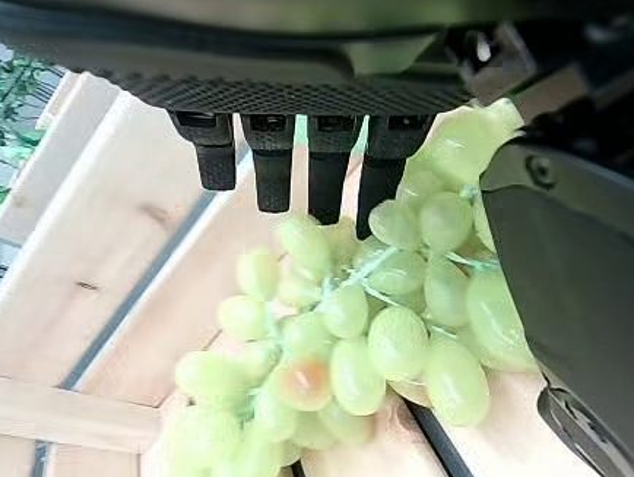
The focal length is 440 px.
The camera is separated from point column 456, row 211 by 0.143 m.
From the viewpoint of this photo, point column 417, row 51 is 0.061 m away.
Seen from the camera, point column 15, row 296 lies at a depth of 0.262 m.
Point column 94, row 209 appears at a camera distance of 0.251 m.
